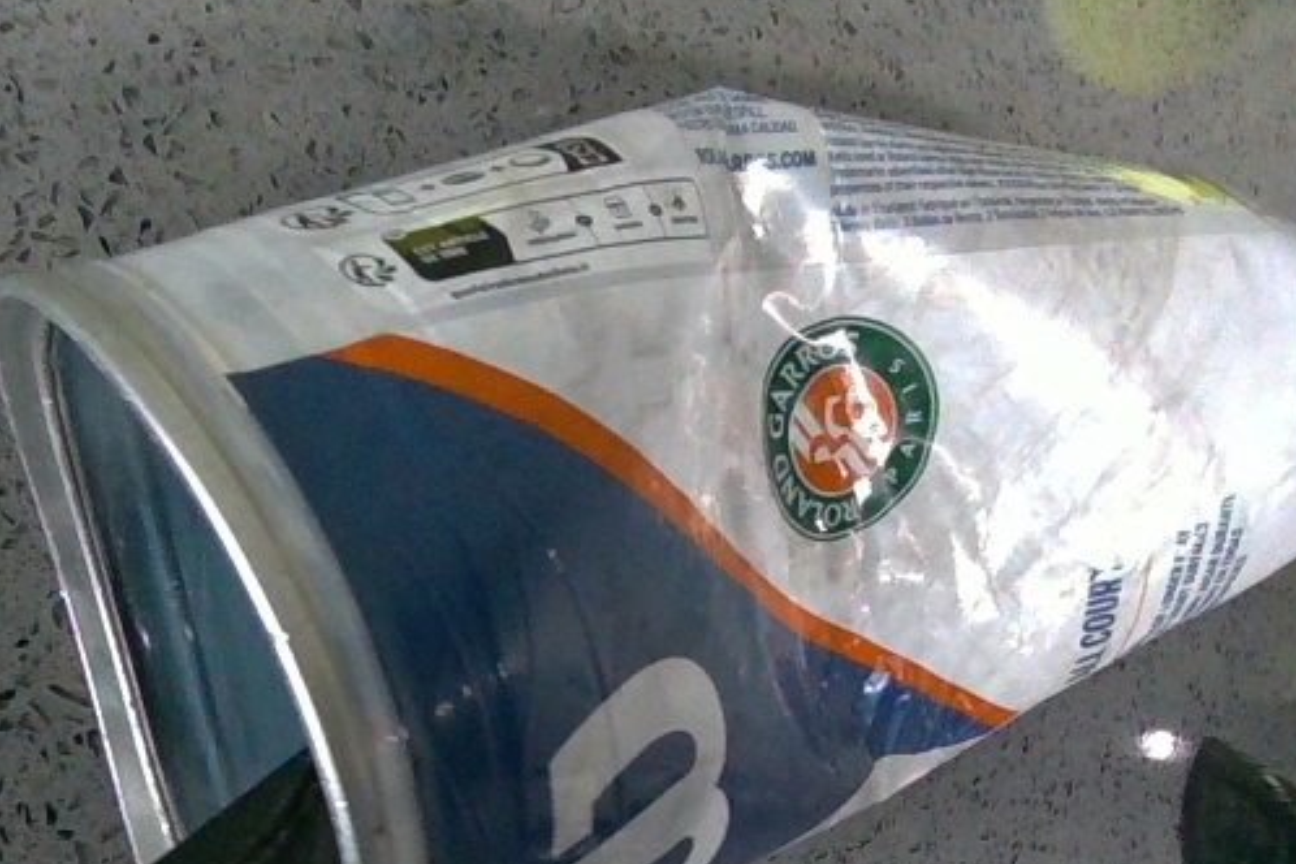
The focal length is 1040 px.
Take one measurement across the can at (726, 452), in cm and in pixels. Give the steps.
Real size ≈ 8.9 cm
Opposite edges: (631, 116), (832, 822)
Size in pixels = √((832 - 631)² + (822 - 116)²) = 734 px
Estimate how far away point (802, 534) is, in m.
0.117
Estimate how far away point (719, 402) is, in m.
0.109
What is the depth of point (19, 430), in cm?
12.3
